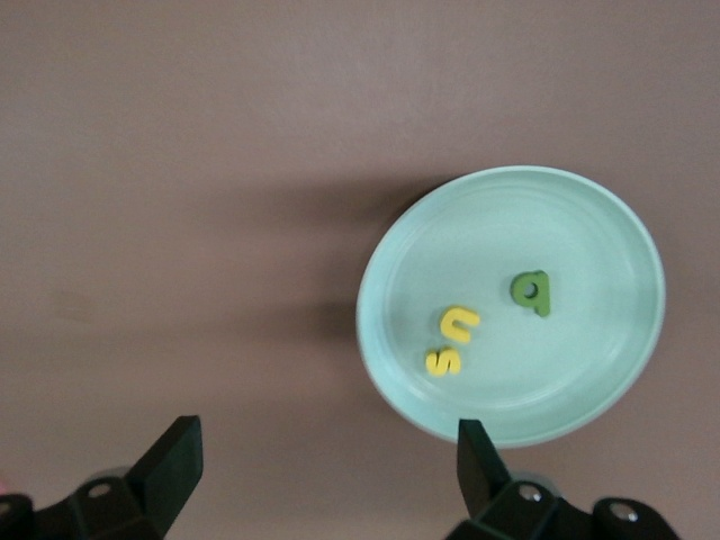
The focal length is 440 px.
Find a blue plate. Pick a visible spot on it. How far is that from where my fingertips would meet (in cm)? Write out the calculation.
Where the fingertips would meet: pixel (334, 430), depth ≈ 16.4 cm
Blue plate: pixel (538, 376), depth ≈ 31.6 cm
Ahead = object depth - fingertip depth = 31.6 - 16.4 = 15.2 cm
Right of the fingertips ≈ 13.9 cm
Down from the fingertips ≈ 1.6 cm
Straight-line distance = √(ahead² + right² + down²) = √(15.2² + 13.9² + 1.6²) = 20.7 cm
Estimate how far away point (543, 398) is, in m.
0.317
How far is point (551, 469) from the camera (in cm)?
34.6
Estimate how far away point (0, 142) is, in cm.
29.4
